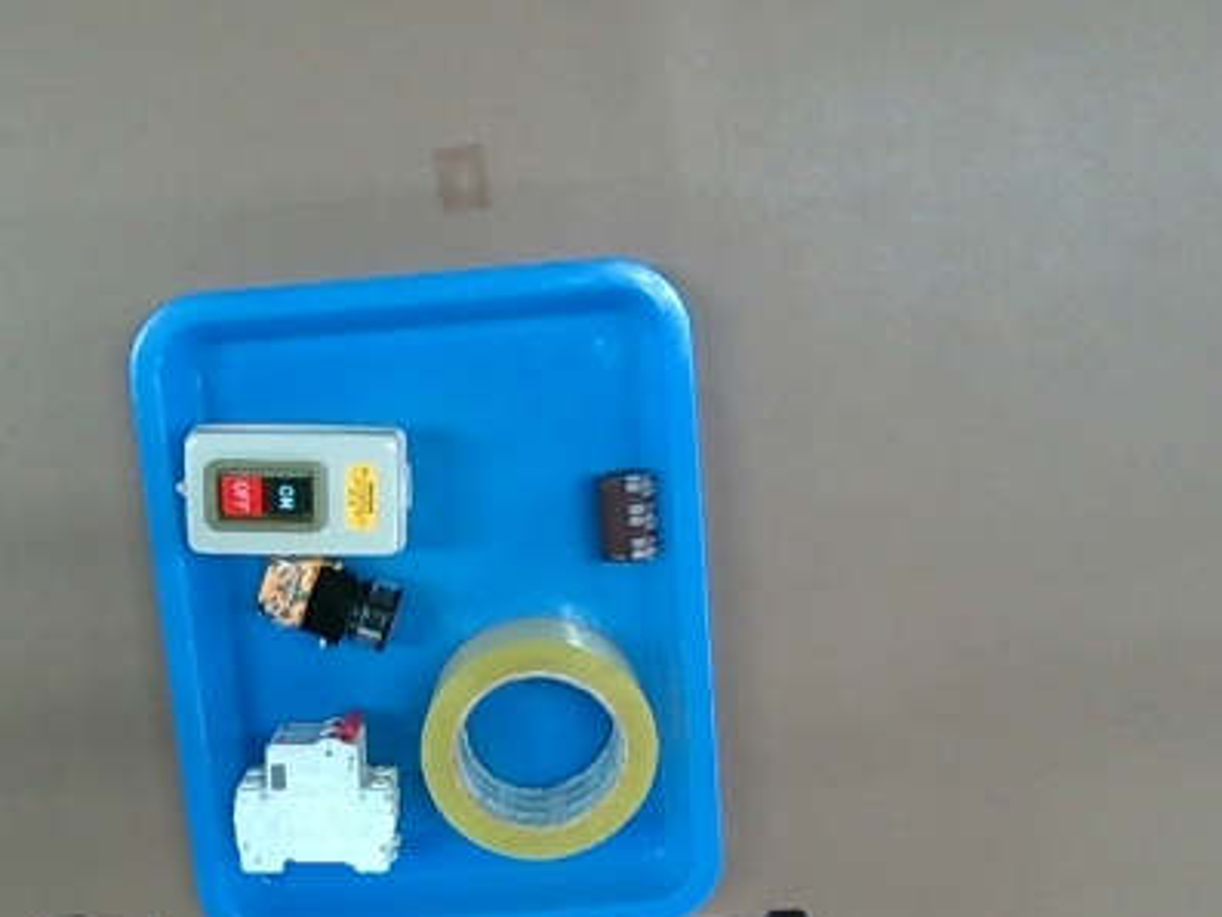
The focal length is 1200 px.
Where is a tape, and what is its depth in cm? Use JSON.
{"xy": [549, 823], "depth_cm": 58.0}
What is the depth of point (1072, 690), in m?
0.614
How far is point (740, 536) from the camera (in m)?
0.601
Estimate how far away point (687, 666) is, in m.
0.580
